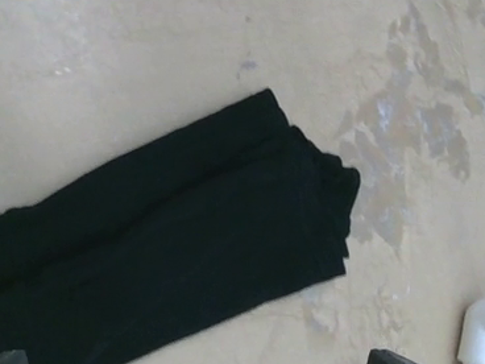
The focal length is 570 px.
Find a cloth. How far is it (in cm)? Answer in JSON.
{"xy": [200, 226], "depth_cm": 29.8}
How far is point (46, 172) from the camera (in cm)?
29.1
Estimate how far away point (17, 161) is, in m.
0.28
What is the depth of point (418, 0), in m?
0.41
